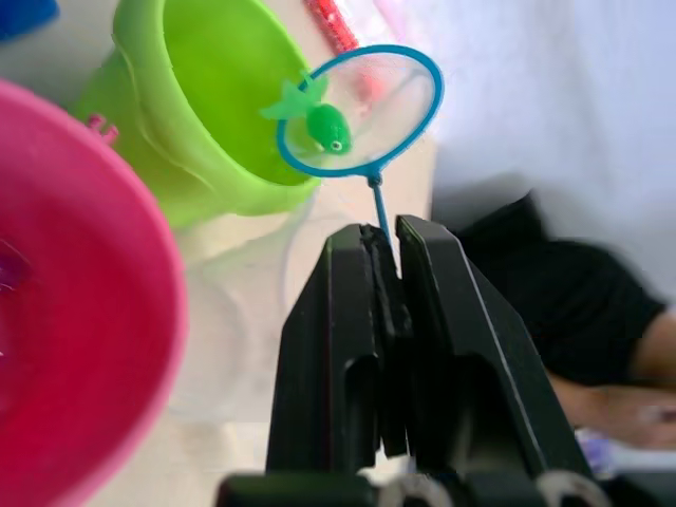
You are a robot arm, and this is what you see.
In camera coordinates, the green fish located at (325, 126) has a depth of 18.3 cm.
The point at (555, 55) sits 64.6 cm from the camera.
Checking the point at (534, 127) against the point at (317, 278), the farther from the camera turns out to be the point at (534, 127).
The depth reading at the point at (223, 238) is 26.1 cm.
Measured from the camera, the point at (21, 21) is 19.9 cm away.
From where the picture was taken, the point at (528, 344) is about 6.2 cm away.
